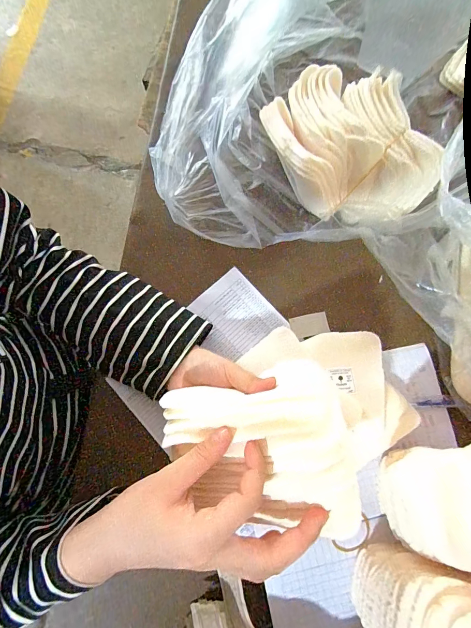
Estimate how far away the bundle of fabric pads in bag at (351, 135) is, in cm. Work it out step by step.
Edge pixels: (274, 146), (442, 147)
Actual size ≈ 19.4 cm
Size in pixels = √((442 − 274)² + (147 − 146)²) = 168 px
Focal length ≈ 310 px
Distance from the camera = focal length × actual size ÷ size in pixels = 310 × 19.4 ÷ 168 = 35.8 cm
